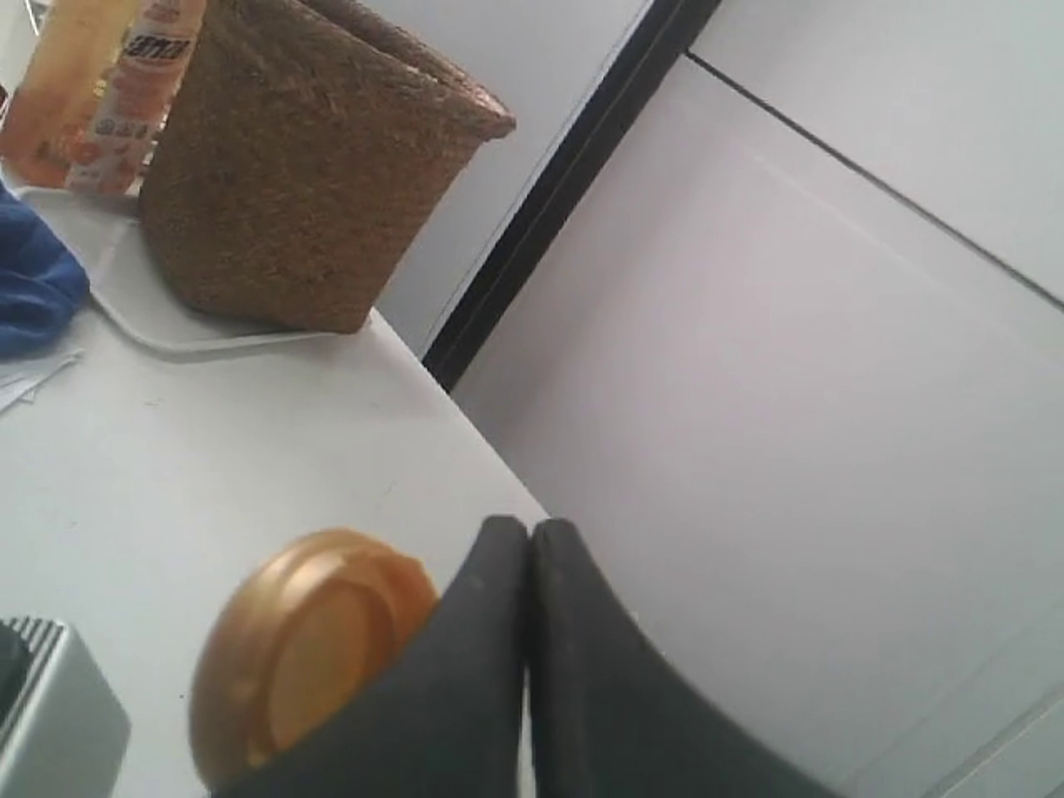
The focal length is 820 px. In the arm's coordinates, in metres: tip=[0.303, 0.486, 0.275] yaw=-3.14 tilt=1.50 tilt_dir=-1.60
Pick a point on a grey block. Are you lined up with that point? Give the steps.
Grey block: pixel (50, 717)
Spot straight below the gripper: below the image
Offset right in the image ~ -0.053 m
Offset up in the image ~ -0.004 m
Image right, in the arm's axes = (cos(yaw), sin(yaw)) = (cos(-3.14), sin(-3.14)) = (-1.000, -0.002)
Image up, in the arm's axes = (-sin(yaw), cos(yaw)) = (0.002, -1.000)
Move = offset right * image right + offset up * image up = -0.053 * (-1.000, -0.002) + (-0.004) * (0.002, -1.000) = (0.053, 0.004) m
New position = tip + move = (0.303, 0.486) + (0.053, 0.004) = (0.356, 0.490) m
Length of the move = sqrt(0.053**2 + 0.004**2) = 0.053 m
Lined up (within 0.02 m)? 0.053 >= 0.02, so no
